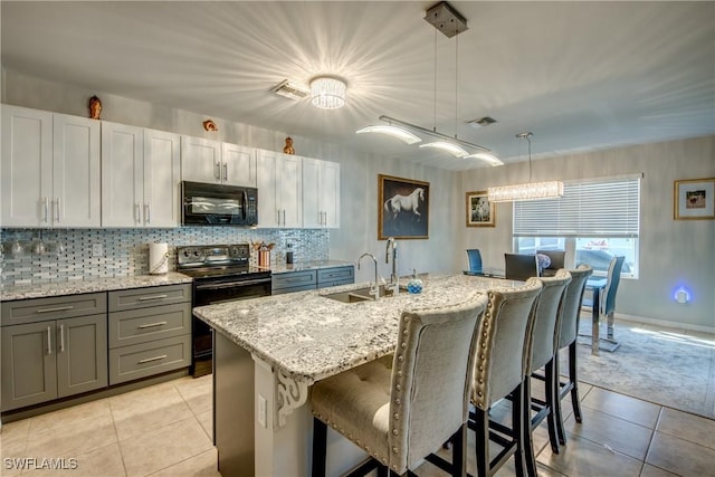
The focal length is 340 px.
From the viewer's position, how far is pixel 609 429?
7.64 ft

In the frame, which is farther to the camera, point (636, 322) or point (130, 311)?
point (636, 322)

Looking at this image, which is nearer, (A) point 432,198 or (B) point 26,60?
(B) point 26,60

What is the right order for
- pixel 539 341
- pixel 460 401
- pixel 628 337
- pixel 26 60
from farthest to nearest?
1. pixel 628 337
2. pixel 26 60
3. pixel 539 341
4. pixel 460 401

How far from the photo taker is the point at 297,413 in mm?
1435

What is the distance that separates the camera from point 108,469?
1.93 metres

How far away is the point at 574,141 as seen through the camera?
4.53m

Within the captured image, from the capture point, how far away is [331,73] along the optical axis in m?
2.59

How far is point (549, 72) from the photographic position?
2.57m

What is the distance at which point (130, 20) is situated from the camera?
1.96 metres

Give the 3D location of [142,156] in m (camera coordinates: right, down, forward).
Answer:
(-1.89, -0.72, 2.96)

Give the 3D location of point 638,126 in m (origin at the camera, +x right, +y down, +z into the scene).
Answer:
(3.26, -1.30, 3.91)

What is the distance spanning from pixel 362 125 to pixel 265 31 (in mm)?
1923

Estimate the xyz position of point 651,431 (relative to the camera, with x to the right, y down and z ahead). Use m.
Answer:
(2.01, 1.32, 2.30)

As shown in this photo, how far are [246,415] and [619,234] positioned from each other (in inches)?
224

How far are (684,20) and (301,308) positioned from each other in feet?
9.02

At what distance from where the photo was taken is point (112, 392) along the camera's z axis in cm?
274

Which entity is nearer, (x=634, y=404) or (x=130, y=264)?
(x=634, y=404)

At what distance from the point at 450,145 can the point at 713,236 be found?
431cm

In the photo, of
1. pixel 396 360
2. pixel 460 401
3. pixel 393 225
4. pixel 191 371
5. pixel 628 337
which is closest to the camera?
pixel 396 360

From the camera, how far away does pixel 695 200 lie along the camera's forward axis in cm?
439

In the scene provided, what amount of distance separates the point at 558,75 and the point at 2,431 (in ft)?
15.5

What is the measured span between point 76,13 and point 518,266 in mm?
4534
